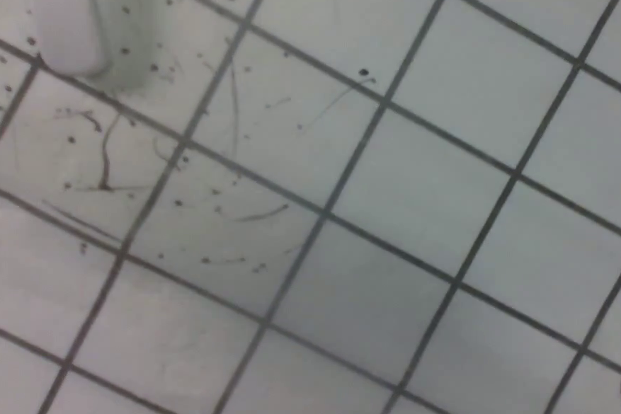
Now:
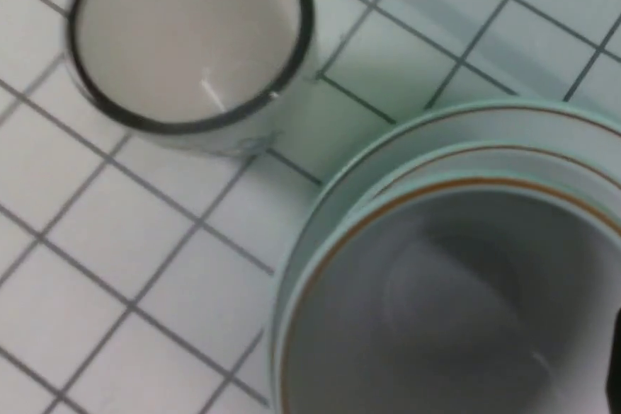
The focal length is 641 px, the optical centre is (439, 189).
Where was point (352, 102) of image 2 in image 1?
out of view
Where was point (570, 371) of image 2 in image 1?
out of view
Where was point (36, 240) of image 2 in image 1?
out of view
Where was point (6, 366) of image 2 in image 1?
out of view
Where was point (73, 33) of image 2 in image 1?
out of view
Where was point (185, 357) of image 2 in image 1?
out of view
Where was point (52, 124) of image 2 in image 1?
out of view
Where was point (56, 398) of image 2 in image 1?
out of view
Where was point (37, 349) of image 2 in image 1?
out of view
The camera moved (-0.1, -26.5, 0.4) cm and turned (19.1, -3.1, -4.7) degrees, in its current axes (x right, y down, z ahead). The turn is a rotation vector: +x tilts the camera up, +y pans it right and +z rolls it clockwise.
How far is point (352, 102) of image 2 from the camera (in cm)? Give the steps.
Same point in image 1: out of view, so can't triangulate
Depth ≈ 27.6 cm
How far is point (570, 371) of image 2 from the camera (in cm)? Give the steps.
Same point in image 1: out of view, so can't triangulate
Depth ≈ 23.8 cm
